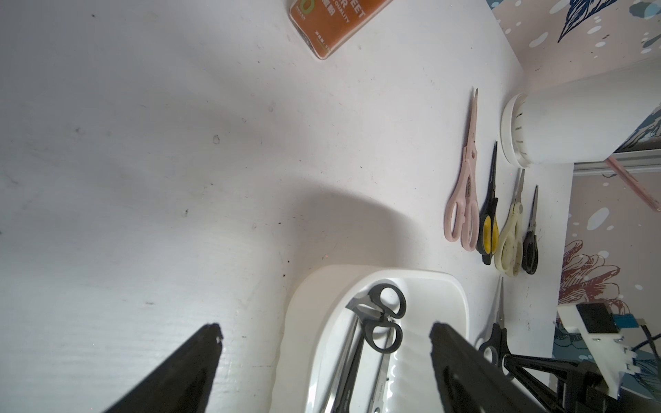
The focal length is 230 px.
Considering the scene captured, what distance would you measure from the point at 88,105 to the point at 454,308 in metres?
0.285

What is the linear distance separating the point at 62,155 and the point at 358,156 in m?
0.193

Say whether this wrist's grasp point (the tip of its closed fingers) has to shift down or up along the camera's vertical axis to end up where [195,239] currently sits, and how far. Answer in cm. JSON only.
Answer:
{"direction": "up", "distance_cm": 2.8}

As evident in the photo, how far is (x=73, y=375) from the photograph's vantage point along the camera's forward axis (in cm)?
11.9

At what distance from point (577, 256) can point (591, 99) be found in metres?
0.546

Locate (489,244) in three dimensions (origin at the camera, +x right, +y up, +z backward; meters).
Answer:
(0.243, -0.059, -0.344)

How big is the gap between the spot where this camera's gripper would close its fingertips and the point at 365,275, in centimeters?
5.1

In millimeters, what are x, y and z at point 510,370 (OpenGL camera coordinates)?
(264, -227, -332)

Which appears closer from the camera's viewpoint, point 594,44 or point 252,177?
point 252,177

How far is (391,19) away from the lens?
240 mm

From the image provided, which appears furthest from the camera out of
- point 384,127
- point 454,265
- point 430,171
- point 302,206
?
point 454,265

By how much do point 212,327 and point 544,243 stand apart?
681mm

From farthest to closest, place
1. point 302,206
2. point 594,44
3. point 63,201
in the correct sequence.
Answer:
point 594,44 → point 302,206 → point 63,201

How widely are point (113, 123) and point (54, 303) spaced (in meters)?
0.090

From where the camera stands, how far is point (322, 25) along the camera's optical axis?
6.50 inches

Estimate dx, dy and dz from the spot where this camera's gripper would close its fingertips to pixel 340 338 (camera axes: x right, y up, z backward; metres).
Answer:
(0.012, -0.065, -0.115)

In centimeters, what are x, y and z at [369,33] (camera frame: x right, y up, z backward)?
(4.2, 15.3, -22.4)

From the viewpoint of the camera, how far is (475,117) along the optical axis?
0.325 metres

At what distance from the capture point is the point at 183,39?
0.142m

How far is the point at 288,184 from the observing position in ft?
0.593

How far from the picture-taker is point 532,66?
1.544 feet

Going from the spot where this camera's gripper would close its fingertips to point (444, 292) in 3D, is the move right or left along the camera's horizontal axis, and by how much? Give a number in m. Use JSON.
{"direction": "right", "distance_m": 0.103}

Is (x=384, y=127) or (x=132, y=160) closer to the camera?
(x=132, y=160)

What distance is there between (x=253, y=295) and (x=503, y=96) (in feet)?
1.553

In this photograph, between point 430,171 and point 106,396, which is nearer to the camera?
point 106,396

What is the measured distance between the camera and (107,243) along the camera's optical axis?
125 millimetres

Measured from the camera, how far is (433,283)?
7.67 inches
